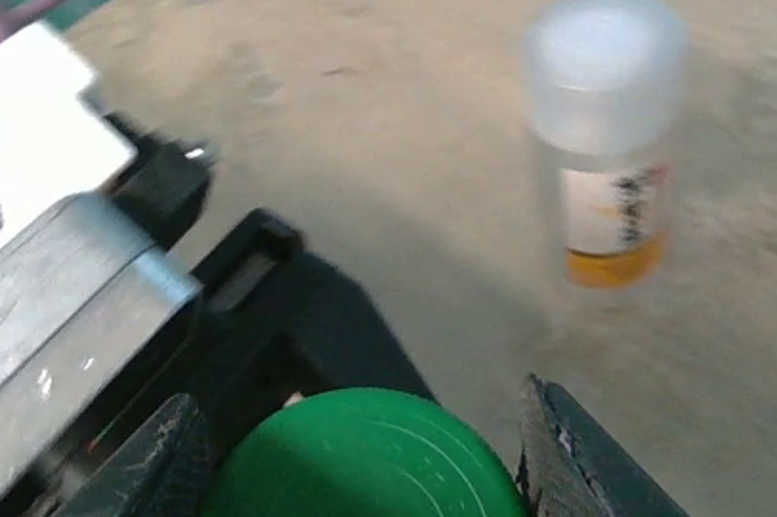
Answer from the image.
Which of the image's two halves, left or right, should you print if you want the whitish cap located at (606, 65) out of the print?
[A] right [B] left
B
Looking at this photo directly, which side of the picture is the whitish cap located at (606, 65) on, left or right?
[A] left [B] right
B
